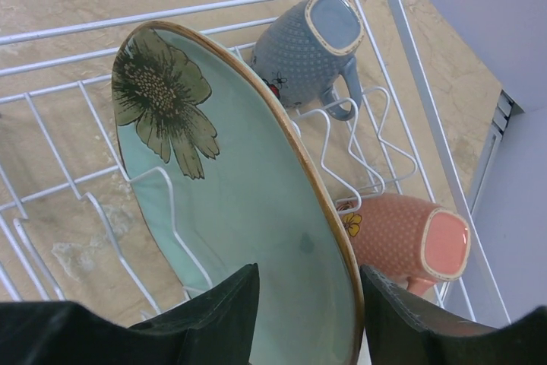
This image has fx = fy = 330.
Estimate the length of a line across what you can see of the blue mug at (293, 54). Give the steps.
True span: about 7.4 cm
Edges: (252, 54), (354, 54)
Span in pixels = 354 - 252 = 102 px
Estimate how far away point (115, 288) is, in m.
0.244
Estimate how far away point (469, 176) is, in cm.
44.9
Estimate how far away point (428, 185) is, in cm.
38.8
